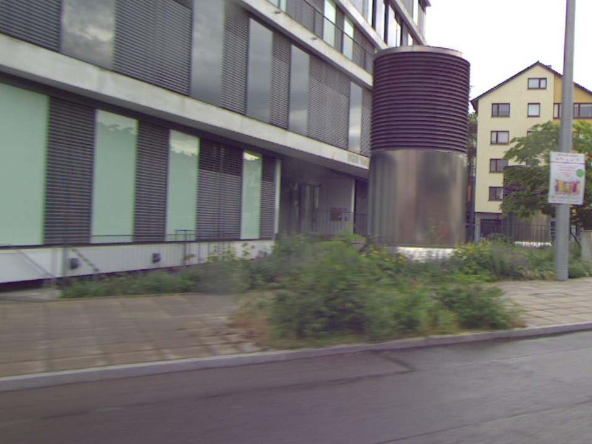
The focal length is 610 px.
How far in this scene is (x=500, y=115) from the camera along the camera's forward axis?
59827 mm

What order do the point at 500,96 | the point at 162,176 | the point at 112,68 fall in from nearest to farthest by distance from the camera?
the point at 112,68 → the point at 162,176 → the point at 500,96

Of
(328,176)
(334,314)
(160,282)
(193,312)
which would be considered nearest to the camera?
(334,314)

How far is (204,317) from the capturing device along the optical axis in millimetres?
8533

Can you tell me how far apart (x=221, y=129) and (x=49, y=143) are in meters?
6.06

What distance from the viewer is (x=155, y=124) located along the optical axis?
1620cm

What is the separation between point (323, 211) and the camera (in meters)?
31.7

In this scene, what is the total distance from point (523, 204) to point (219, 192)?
1357cm

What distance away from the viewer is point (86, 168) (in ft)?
46.0

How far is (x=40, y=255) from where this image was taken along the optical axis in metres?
12.6

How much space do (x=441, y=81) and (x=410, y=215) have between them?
10.7 feet

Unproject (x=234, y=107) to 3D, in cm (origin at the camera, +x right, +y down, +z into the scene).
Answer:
(-173, -324, 1844)

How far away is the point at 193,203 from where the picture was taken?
17.9m

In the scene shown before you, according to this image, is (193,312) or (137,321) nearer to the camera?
(137,321)

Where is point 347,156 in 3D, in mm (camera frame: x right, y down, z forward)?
(2169, -2628, 25464)

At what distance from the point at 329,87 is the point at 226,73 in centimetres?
733

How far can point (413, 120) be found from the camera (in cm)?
1462

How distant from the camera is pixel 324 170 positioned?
31.6 m

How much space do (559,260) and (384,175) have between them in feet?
15.4

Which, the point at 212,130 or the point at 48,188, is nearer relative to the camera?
the point at 48,188

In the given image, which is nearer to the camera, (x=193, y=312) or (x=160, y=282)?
(x=193, y=312)

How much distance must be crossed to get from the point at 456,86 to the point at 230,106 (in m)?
6.79

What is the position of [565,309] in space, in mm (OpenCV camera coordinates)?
(4212, 1335, 9086)
